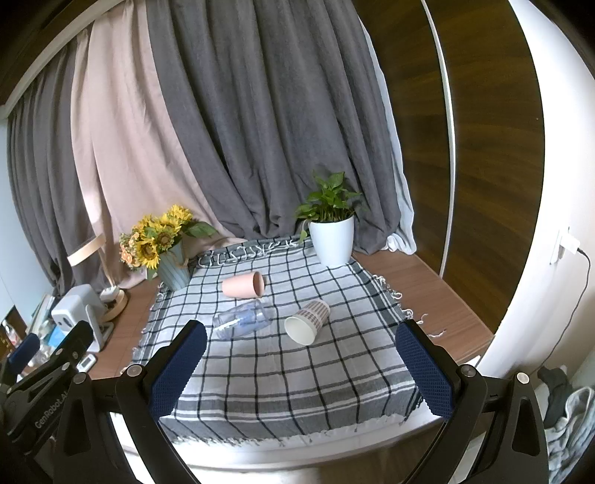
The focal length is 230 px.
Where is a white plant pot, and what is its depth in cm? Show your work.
Position in the image: (331, 237)
Endpoints: (314, 245), (353, 240)
Apparent size = √((353 − 314)² + (245 − 240)²) = 39 px
Physical size ≈ 11.8 cm
Depth = focal length × physical size ÷ apparent size = 230 × 11.8 ÷ 39 = 69.6 cm
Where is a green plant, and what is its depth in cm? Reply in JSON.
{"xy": [327, 204], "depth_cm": 63.0}
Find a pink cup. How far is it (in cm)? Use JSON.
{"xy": [248, 285], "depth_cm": 59.1}
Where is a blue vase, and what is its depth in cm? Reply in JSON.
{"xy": [172, 269], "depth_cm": 67.4}
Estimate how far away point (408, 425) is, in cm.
41.1
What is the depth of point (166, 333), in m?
0.53
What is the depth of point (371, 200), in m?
0.65
